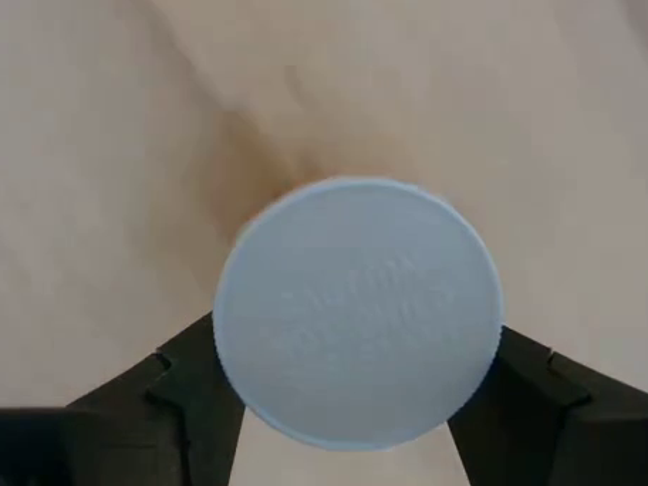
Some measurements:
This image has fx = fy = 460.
fingertip-to-round white cap at pixel [357, 311] distance - 3.9 centimeters
